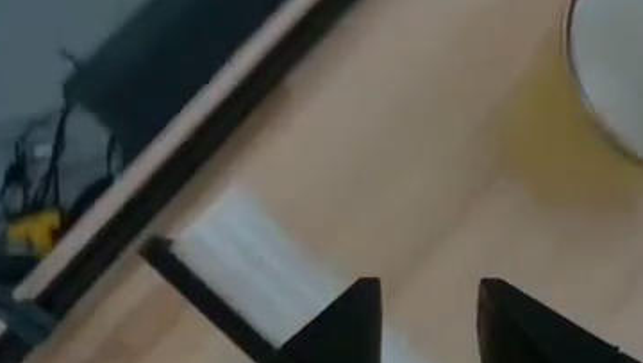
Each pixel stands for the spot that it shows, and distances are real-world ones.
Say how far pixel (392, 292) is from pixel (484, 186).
Between pixel (392, 292) and pixel (484, 186), the distance is 0.075 m.
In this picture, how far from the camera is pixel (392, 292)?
The camera depth at pixel (392, 292) is 0.297 m.
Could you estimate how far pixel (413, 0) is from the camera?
In this image, the depth of pixel (413, 0) is roughly 0.323 m.
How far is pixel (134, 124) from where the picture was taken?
The distance between the camera and pixel (134, 124) comes out to 0.857 m.
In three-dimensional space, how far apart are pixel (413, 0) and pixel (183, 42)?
As the crow flies, pixel (413, 0) to pixel (183, 42) is 0.613 m.
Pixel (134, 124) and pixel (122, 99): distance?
Taking depth into account, pixel (134, 124) and pixel (122, 99) are 0.042 m apart.
